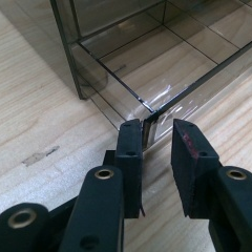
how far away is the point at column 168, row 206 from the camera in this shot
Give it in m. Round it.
Approx. 0.15 m
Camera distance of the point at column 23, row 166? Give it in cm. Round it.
Approx. 16 cm
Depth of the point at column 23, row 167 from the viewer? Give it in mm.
Approx. 155 mm
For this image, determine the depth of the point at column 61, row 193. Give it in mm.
Approx. 145 mm
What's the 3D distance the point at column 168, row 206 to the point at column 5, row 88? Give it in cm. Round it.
Approx. 15 cm
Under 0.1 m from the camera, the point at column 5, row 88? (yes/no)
No
